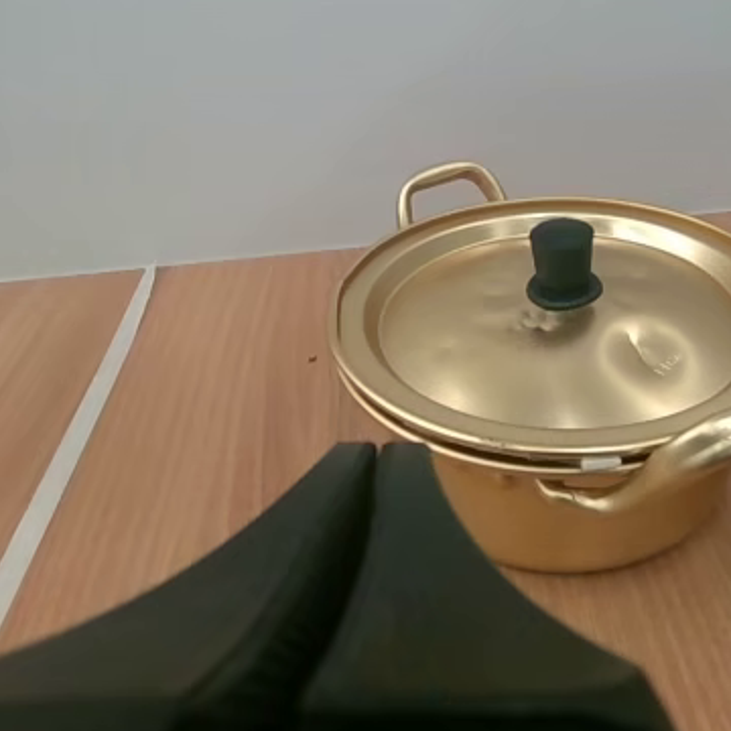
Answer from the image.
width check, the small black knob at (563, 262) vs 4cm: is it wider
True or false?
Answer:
false
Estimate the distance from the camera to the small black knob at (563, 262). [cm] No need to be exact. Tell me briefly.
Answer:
That's 27cm.
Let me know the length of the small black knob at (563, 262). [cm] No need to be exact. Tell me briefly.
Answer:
About 3cm, I think.
